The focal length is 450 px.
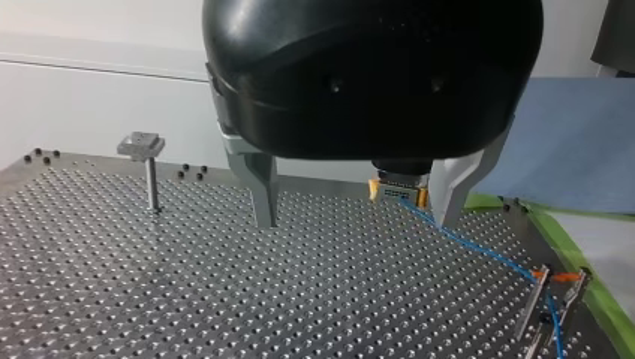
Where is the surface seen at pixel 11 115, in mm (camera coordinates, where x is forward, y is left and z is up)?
(1209, 827, 207)

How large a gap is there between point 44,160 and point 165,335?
1.498 ft

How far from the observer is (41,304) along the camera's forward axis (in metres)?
0.45

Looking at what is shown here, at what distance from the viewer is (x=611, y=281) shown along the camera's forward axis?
59.2 cm

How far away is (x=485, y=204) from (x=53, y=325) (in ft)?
2.02

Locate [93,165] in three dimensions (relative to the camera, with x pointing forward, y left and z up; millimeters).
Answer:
(728, 365, 46)

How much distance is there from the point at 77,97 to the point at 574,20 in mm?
1354

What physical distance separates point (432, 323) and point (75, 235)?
43.0 centimetres

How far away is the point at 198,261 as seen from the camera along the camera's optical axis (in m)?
0.54

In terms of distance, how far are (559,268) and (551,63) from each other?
0.93 meters

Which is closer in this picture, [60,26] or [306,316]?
[306,316]

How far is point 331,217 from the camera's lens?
0.66m

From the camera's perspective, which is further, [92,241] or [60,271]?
[92,241]

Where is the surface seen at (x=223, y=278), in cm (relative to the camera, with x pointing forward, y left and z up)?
(51.1, 11.1, -9.6)

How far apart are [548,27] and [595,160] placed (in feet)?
1.83

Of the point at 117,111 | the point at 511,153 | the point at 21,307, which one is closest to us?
the point at 21,307

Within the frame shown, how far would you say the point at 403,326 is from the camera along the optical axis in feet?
1.57

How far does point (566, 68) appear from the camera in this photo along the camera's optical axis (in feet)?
4.35

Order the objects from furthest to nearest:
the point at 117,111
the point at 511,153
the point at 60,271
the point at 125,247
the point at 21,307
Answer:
the point at 117,111
the point at 511,153
the point at 125,247
the point at 60,271
the point at 21,307

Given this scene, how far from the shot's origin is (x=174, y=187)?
69.2 centimetres

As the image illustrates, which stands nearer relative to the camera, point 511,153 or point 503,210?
point 503,210

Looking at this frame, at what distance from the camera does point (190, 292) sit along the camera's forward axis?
48.6 cm

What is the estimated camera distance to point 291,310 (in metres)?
0.48
